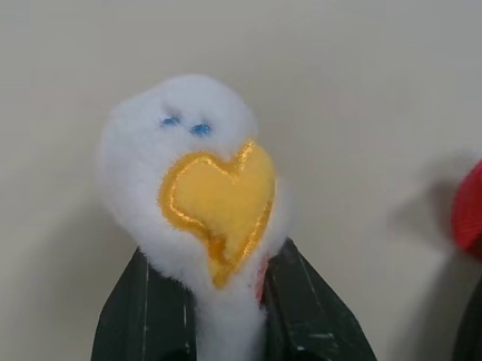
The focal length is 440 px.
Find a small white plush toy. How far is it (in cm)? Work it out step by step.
Pixel: (195, 171)
Opposite edges: (149, 90), (263, 349)
Apparent size = √((263 − 149)² + (349 − 90)²) = 283 px
Real size ≈ 5.1 cm
Depth = focal length × real size / apparent size = 440 × 5.1 / 283 = 7.9 cm
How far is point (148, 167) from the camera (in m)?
0.076
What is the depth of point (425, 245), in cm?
12.9
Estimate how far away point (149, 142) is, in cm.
7.8
